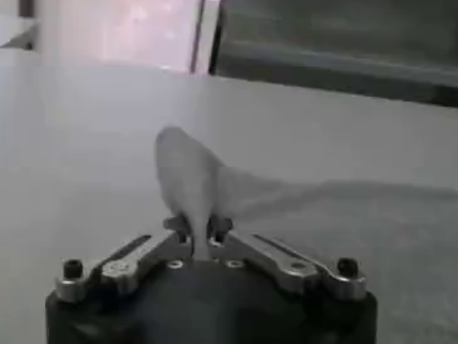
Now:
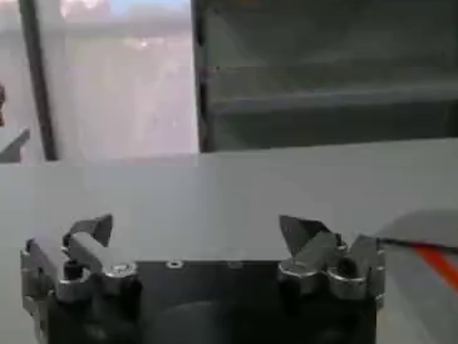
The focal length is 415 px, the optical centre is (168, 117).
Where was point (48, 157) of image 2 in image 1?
hidden
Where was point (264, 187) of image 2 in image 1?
[312, 120]
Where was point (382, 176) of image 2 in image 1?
[424, 131]
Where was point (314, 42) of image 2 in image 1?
[322, 5]
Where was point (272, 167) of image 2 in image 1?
[315, 104]
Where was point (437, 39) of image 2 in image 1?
[435, 28]
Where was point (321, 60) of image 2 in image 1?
[324, 26]
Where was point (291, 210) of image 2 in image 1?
[347, 145]
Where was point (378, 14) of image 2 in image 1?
out of view
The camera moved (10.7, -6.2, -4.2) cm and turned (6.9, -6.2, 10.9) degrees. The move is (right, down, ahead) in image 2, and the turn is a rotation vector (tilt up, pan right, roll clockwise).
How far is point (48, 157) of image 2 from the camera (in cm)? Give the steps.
Match in image 1: hidden, so can't triangulate
Depth ~ 187.5 cm
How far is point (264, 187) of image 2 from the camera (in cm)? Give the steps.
Match in image 1: (312, 120)
Lens distortion: small
Without the rotation = (312, 120) rotated by (-6.9, 6.2, -10.9) degrees = (368, 138)
Shift in x = 368 - 264 = 104 px
Pixels from centre = 368 - 168 = 200 px
Depth = (focal length * move right - pixels from centre * move ahead) / shift = (415 * 10.7 - 200 * (-4.2)) / 104 = (4440.5 - (-840)) / 104 = 5280.5 / 104 = 50.8 cm
